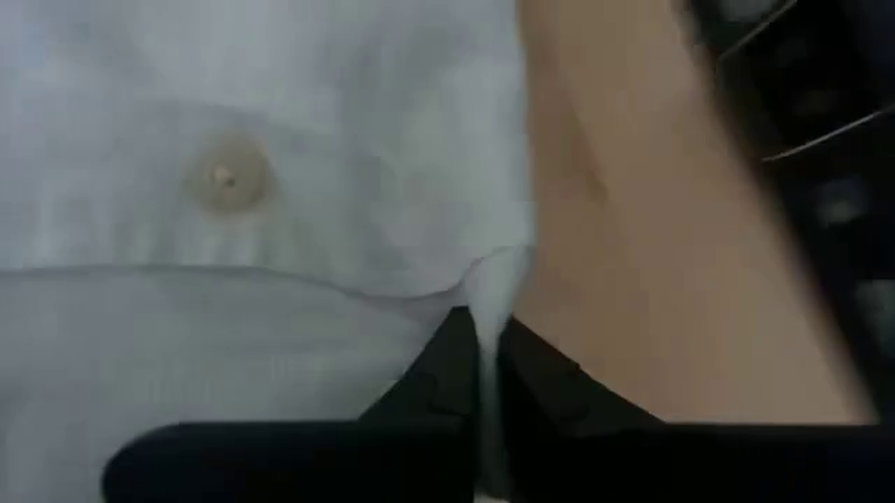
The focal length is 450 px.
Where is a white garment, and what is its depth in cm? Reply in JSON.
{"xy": [185, 316], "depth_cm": 12.6}
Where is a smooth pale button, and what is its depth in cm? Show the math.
Pixel: (234, 193)
Endpoints: (209, 207), (260, 145)
Size in pixels = √((260 − 209)² + (207 − 145)²) = 80 px
Real size ≈ 2.4 cm
Distance = focal length × real size / size in pixels = 450 × 2.4 / 80 = 13.5 cm
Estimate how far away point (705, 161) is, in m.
0.165
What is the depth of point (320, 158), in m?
0.139
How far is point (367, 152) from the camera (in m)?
0.141
